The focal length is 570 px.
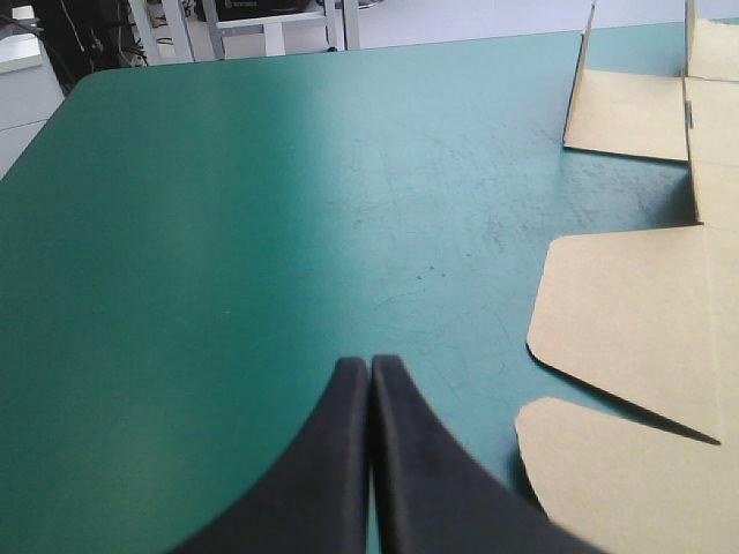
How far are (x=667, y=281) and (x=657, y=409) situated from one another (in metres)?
0.11

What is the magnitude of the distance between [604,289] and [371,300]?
0.497 ft

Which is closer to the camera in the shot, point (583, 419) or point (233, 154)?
point (583, 419)

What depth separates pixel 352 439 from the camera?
0.08 m

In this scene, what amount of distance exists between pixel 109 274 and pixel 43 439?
5.29 inches

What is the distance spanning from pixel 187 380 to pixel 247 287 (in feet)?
0.27

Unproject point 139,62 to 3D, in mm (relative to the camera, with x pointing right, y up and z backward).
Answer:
(-815, 673, -2082)

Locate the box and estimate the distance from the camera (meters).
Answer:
(647, 312), 0.355 meters

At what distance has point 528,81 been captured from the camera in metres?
0.62

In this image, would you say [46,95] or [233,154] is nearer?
[233,154]

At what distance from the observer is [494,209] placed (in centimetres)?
44.7

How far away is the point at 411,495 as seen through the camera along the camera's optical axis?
7.0cm

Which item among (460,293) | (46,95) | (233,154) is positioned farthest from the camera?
(46,95)

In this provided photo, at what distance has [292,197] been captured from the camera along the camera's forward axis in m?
0.48

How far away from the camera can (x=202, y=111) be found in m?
0.61

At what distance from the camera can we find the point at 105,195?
0.50m

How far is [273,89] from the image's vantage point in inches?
25.50

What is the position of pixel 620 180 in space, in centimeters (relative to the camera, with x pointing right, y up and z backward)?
(20.8, 5.5, -46.7)
